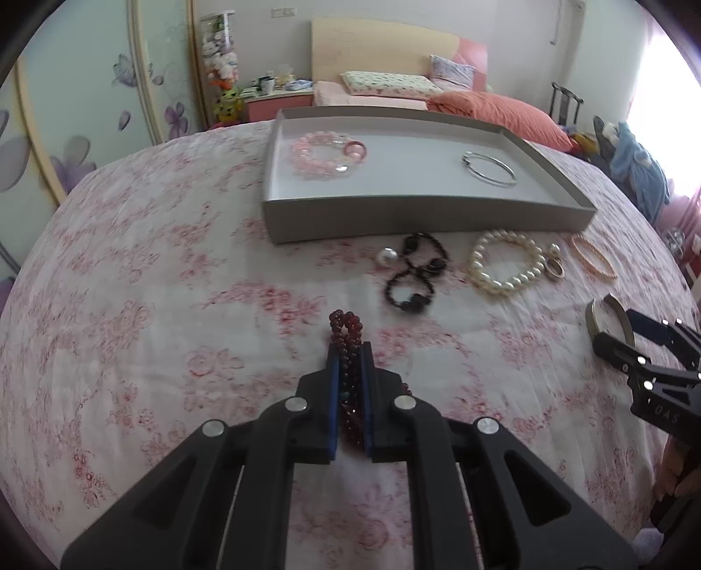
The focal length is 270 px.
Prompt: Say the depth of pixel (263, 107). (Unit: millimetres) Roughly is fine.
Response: 1470

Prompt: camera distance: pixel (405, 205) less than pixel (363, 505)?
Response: no

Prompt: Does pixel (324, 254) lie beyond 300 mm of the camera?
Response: no

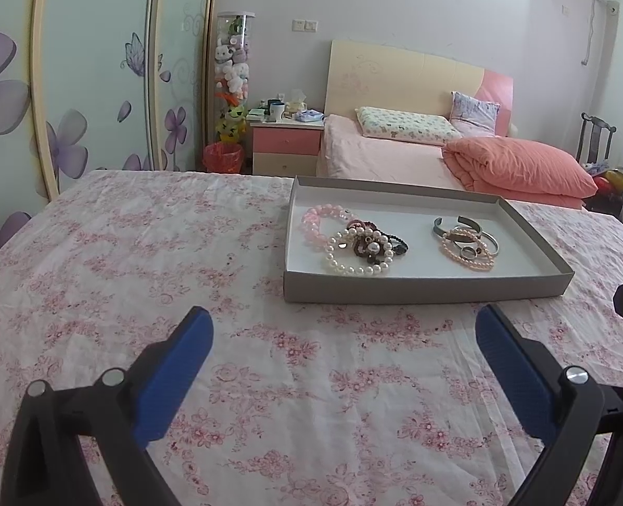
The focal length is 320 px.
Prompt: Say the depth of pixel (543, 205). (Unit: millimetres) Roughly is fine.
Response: 518

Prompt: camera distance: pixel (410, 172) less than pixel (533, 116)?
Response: yes

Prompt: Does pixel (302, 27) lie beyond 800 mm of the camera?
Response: yes

